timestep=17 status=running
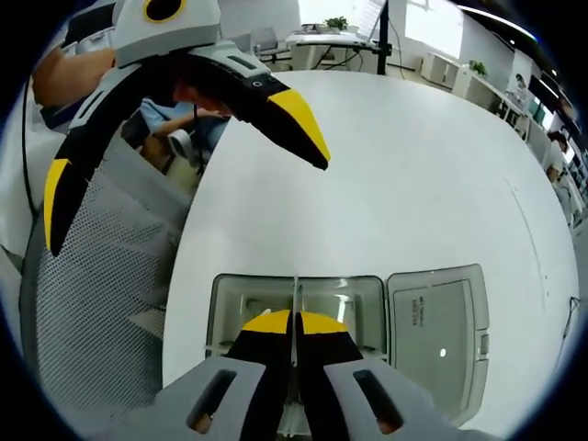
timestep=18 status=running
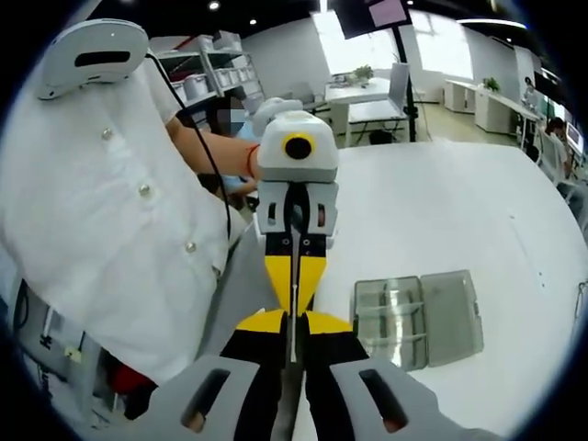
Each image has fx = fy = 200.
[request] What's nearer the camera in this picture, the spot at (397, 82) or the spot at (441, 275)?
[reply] The spot at (441, 275)
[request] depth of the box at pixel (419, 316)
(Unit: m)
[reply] 0.248 metres
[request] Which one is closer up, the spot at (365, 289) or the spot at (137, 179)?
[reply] The spot at (137, 179)
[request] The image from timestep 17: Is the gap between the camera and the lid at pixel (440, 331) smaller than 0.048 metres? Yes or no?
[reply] No
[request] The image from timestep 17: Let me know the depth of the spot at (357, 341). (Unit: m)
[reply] 0.132 metres
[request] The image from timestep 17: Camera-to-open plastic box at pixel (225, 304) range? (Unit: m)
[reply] 0.128 metres
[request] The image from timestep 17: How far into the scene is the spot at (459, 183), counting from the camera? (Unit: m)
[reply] 0.209 metres
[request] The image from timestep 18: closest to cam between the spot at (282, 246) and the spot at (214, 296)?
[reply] The spot at (282, 246)
